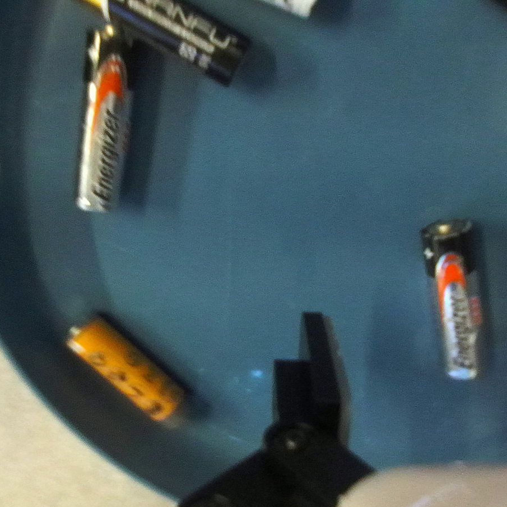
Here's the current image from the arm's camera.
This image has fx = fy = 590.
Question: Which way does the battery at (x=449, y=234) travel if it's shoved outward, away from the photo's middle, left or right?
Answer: right

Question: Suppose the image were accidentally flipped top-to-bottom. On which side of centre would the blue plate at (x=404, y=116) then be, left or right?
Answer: right

